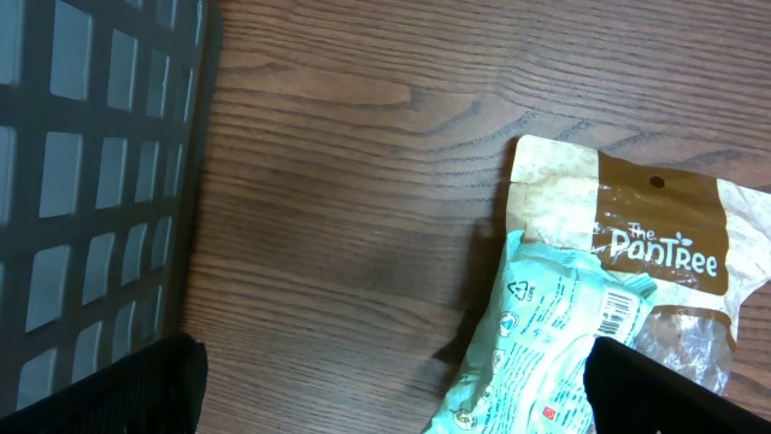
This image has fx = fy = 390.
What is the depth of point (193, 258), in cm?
24.7
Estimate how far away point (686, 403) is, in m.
0.06
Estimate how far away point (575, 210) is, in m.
0.20
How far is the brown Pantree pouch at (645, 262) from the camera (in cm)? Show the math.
True size ≈ 12.8 cm
Edges: (507, 218), (747, 295)
Size in the image = √((747 - 507)² + (295 - 218)²) = 252 px
Distance from the camera = focal length · true size / size in the image = 390 · 12.8 / 252 = 19.8 cm
